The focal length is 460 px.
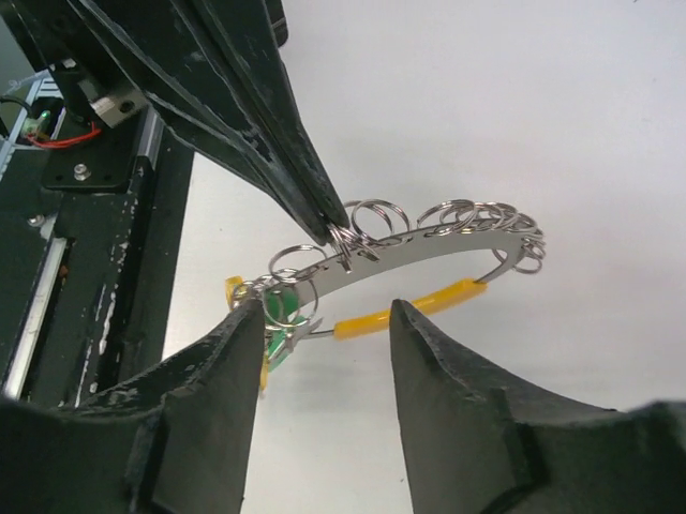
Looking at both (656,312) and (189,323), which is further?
(656,312)

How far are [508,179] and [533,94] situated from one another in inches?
4.94

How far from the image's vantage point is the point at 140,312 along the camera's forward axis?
34.0 centimetres

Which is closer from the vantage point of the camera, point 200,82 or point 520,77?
point 200,82

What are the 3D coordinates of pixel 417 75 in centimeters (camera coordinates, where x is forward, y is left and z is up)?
(48.6, -7.8, 19.1)

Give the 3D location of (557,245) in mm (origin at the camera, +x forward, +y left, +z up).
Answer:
(387, -179, 9)

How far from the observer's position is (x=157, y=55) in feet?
0.391

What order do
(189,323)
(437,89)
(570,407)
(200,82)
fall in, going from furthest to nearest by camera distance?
(437,89)
(189,323)
(200,82)
(570,407)

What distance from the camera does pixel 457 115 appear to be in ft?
1.507

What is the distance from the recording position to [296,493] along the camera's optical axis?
0.921 ft

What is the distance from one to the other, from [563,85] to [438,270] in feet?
0.917

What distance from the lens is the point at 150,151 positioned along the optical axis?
411 mm

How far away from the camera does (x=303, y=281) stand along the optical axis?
0.162m

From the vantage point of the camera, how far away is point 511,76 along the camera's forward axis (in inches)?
19.47

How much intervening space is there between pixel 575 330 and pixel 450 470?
313 millimetres

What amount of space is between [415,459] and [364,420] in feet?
0.674

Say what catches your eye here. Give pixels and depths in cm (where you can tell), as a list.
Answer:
- green key [279, 311]: 16.7 cm
- keyring [431, 248]

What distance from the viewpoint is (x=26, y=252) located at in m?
0.348
